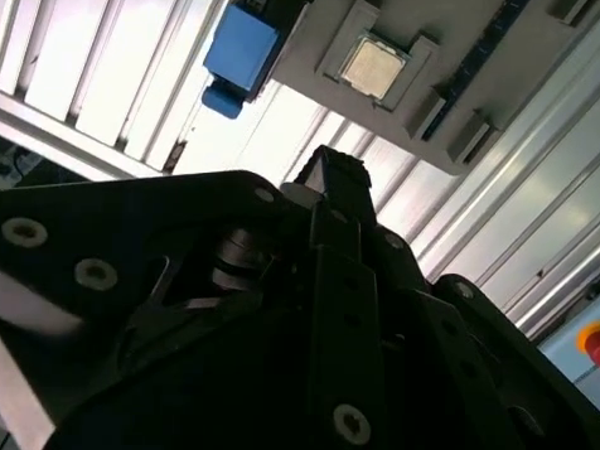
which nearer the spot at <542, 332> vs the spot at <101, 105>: the spot at <101, 105>
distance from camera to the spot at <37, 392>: 7 cm
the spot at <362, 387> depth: 7 cm
